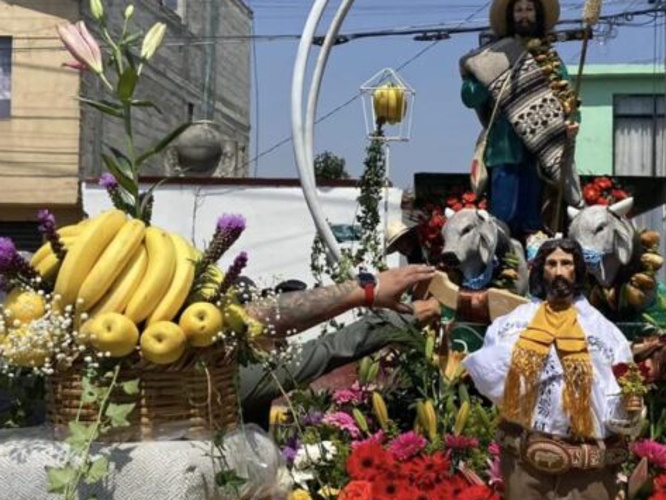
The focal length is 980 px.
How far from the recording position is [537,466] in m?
3.40

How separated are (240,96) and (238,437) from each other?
2473cm

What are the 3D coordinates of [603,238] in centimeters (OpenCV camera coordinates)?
(154, -7, 548)

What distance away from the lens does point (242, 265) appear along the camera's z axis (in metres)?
2.91

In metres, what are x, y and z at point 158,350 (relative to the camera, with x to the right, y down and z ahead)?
(-0.44, 0.25, 2.56)

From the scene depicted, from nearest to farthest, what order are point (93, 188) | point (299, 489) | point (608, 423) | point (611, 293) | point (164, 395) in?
point (164, 395) < point (608, 423) < point (299, 489) < point (611, 293) < point (93, 188)

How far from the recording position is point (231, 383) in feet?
9.33

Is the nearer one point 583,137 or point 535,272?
point 535,272

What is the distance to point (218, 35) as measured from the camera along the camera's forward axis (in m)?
25.0

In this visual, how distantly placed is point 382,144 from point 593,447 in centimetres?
470

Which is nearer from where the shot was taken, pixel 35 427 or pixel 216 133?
pixel 35 427

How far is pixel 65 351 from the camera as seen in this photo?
262 centimetres

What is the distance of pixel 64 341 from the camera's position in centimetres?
260

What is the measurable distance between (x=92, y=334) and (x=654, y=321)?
4.23 metres

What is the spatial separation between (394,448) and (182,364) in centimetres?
246

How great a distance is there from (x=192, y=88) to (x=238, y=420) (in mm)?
21001

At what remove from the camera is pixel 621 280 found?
5.89m

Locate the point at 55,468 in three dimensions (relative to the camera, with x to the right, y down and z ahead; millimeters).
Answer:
(-655, 523, 2436)

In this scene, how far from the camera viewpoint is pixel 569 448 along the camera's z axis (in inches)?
132

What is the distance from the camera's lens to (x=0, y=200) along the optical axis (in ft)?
59.9

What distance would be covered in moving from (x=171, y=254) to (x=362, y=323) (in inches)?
73.9

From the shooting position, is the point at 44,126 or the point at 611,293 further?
the point at 44,126

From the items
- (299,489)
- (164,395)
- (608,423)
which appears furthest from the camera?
(299,489)
